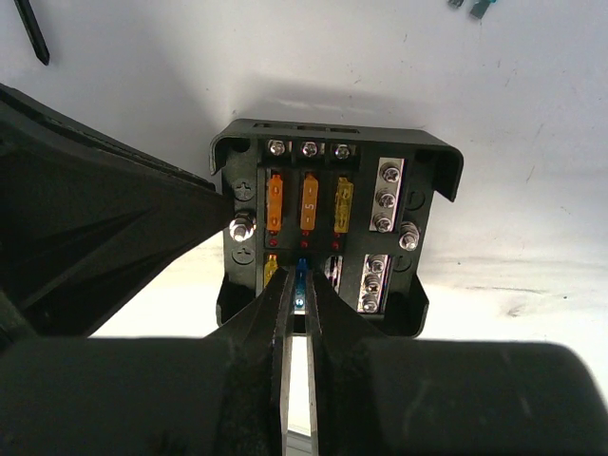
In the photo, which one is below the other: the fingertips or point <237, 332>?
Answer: Point <237, 332>.
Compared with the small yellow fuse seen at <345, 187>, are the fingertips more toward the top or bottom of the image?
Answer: Bottom.
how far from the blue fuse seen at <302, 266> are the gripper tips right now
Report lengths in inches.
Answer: About 0.4 inches.
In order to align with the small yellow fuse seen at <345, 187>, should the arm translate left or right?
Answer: Right.
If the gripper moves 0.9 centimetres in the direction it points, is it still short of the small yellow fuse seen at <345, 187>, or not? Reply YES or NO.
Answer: YES.
